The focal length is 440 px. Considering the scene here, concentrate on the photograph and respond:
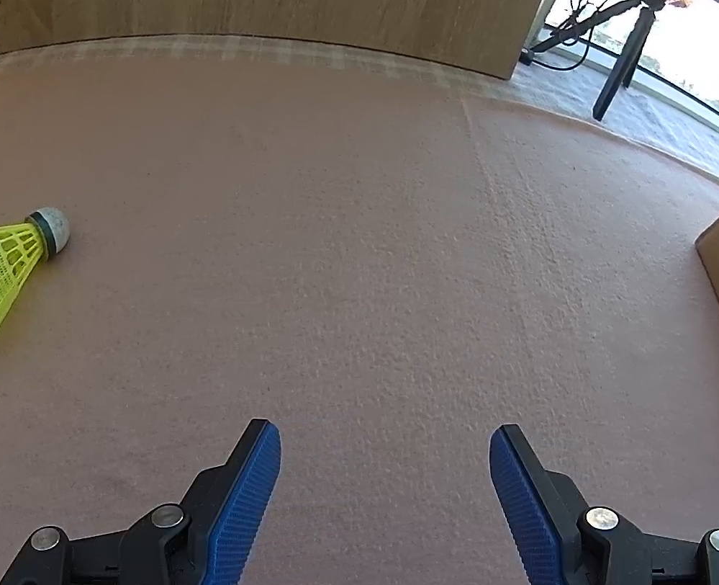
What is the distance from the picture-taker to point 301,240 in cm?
24.2

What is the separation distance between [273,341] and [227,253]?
0.056 metres

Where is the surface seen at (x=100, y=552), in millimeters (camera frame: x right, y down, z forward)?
(-51, 49, 64)

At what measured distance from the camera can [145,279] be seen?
21.0cm

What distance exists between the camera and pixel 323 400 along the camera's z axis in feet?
0.650

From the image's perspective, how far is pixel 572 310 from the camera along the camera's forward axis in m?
0.258

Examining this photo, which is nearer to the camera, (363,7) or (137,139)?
(137,139)

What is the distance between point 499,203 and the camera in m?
0.296

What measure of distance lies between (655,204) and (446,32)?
262mm

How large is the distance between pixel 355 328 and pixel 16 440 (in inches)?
7.09

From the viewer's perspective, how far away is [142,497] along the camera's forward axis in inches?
6.18

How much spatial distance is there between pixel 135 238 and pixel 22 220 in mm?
84

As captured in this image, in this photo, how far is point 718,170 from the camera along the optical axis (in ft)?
1.586

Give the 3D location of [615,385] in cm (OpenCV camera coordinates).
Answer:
(15.7, 5.6, 23.6)

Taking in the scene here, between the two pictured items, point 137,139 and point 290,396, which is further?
point 137,139

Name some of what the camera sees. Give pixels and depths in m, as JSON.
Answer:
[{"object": "pink cloth", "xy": [383, 253], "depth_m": 0.249}]

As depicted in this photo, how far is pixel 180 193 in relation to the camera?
0.243 meters

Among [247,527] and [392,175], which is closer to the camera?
[247,527]
